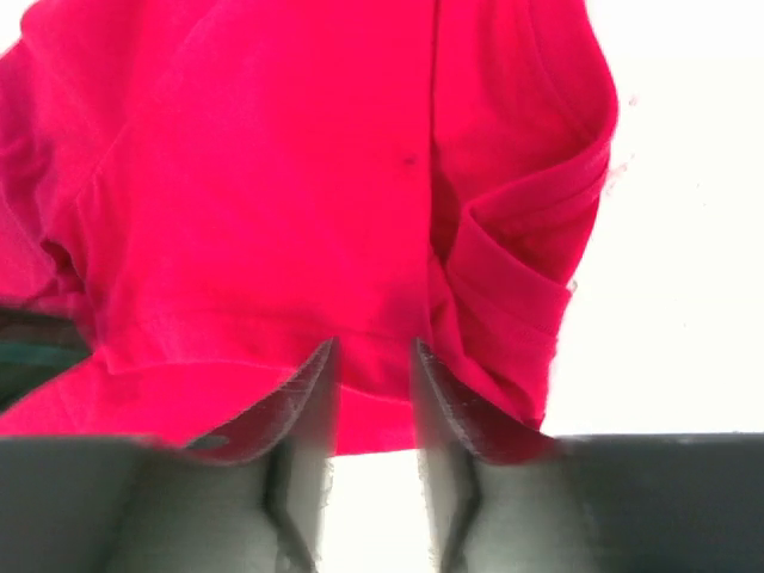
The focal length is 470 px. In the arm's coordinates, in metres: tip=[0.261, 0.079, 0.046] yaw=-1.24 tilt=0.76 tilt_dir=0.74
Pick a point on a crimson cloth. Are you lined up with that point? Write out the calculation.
Crimson cloth: pixel (245, 182)
Spot straight below the gripper: (396, 333)
Error right in the picture ≈ -0.064 m
Error up in the picture ≈ 0.056 m
Picture right, in the arm's axes = (cos(yaw), sin(yaw)) = (cos(-1.24), sin(-1.24)) = (0.325, -0.946)
Picture up, in the arm's axes = (-sin(yaw), cos(yaw)) = (0.946, 0.325)
Move = error right × picture right + error up × picture up = -0.064 × (0.325, -0.946) + 0.056 × (0.946, 0.325) = (0.032, 0.079) m
Goal = tip + move = (0.261, 0.079) + (0.032, 0.079) = (0.293, 0.158) m
Length of the move = √(0.032² + 0.079²) = 0.085 m
Lined up (within 0.02 m)? 0.085 ≥ 0.02, so no
